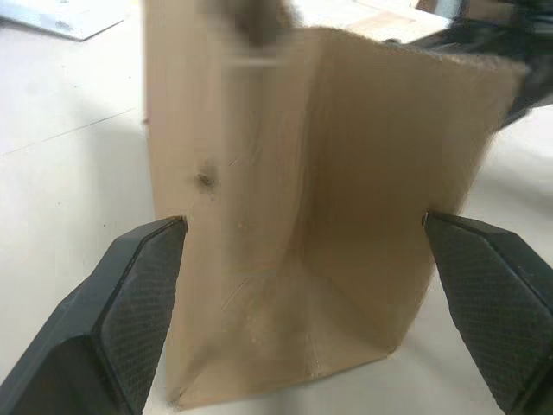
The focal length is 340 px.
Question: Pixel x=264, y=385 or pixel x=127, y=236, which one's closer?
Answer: Pixel x=127, y=236

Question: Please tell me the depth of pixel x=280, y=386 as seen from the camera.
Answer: Approximately 127 mm

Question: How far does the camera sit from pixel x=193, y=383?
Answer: Approximately 122 mm

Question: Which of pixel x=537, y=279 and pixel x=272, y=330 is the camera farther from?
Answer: Pixel x=272, y=330

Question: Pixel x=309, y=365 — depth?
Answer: Approximately 130 mm

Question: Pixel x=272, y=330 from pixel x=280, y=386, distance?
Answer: Approximately 20 mm

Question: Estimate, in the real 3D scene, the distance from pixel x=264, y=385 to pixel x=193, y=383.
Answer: Approximately 26 mm

